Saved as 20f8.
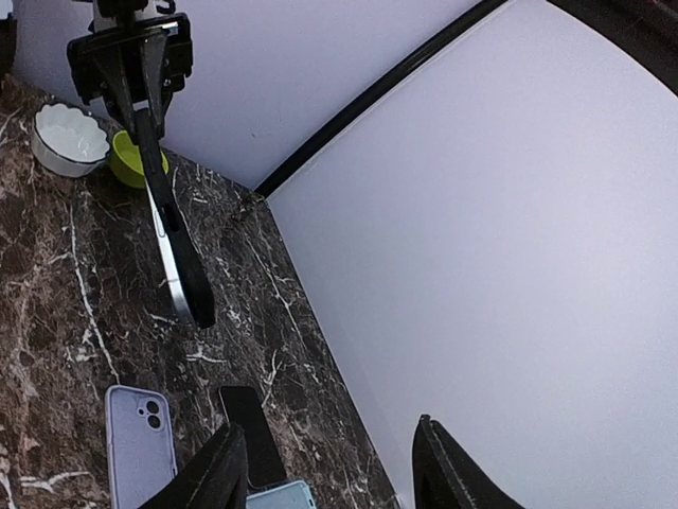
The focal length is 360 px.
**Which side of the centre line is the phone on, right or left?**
left

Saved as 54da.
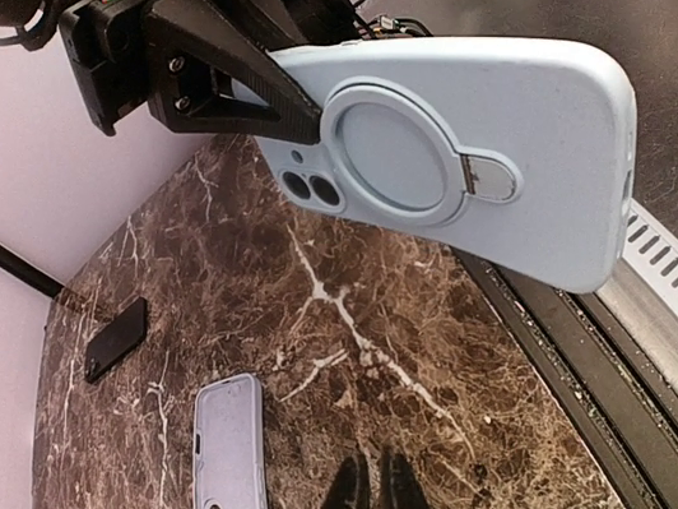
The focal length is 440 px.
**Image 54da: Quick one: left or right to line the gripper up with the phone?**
right

